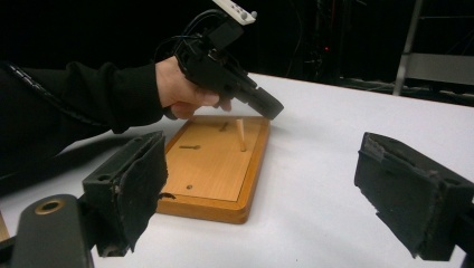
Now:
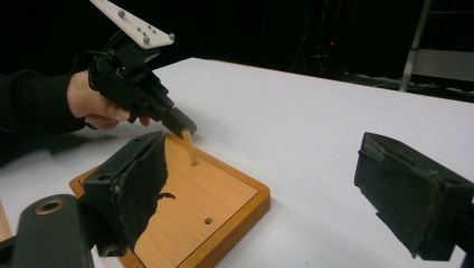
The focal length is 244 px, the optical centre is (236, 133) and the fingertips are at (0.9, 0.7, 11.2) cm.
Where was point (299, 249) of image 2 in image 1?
[289, 247]
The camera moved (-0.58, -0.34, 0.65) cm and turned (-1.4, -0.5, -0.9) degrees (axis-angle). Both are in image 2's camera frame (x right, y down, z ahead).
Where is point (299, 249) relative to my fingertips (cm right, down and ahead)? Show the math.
Match in image 1: (289, 247)
Lens distortion: small
With the camera's turn undone = (289, 247) rotated by (1.4, 0.5, 0.9) degrees = (289, 241)
Disparity in x = 289 - 299 = -10 px
Pixels from centre = 289 - 236 = 53 px
Depth = (focal length × move right - pixels from centre × move ahead) / disparity = (244 × (-0.58) - 53 × 0.65) / (-10) = (-141.52 - 34.45) / (-10) = -175.97 / (-10) = 17.6 cm
Right of the camera = (x - centre x) × depth / focal length = (299 - 236) × 17.6 / 244 = 4.5 cm
Down from the camera = (y - centre y) × depth / focal length = (249 - 133) × 17.6 / 244 = 8.4 cm
From the fingertips = (right, down, depth) - fingertips = (4.5, 8.4, 17.6) - (0.9, 0.7, 11.2) = (3.6, 7.7, 6.4) cm
Between the fingers? no
